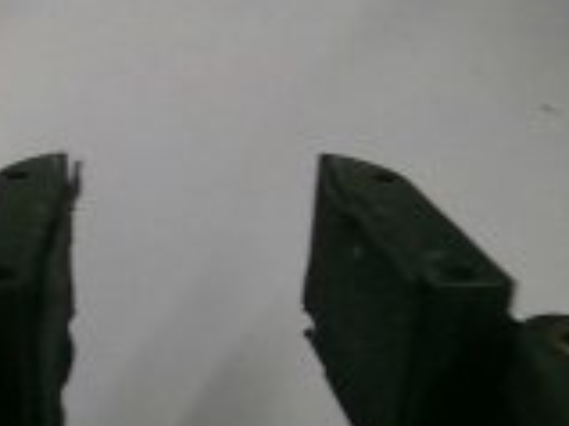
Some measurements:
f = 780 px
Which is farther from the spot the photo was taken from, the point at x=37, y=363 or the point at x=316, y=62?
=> The point at x=316, y=62
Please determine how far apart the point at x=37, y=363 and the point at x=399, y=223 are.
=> ~0.043 metres
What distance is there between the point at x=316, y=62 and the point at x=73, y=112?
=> ~0.064 metres
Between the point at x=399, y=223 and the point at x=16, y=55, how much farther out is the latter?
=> ~0.096 metres
